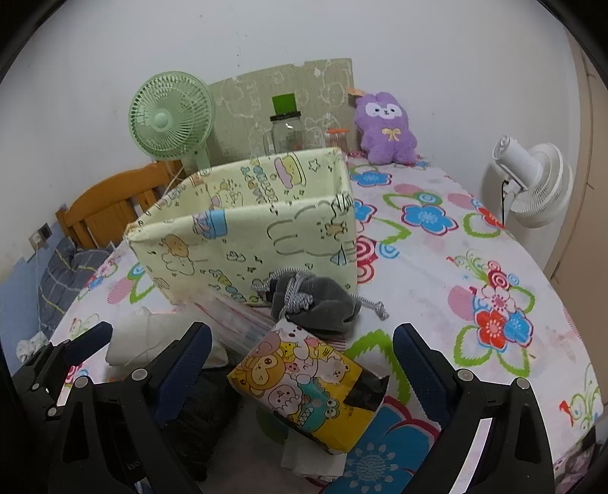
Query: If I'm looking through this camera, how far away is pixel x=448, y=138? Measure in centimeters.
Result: 53.2 centimeters
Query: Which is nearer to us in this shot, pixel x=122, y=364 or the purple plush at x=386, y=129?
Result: pixel x=122, y=364
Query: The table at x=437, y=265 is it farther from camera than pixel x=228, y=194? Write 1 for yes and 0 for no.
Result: 0
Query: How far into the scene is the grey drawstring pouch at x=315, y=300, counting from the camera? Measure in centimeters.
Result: 13.6 centimeters
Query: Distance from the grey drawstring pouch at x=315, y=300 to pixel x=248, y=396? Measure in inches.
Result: 2.6 inches
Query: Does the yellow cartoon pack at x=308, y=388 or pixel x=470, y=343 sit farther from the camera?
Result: pixel x=470, y=343
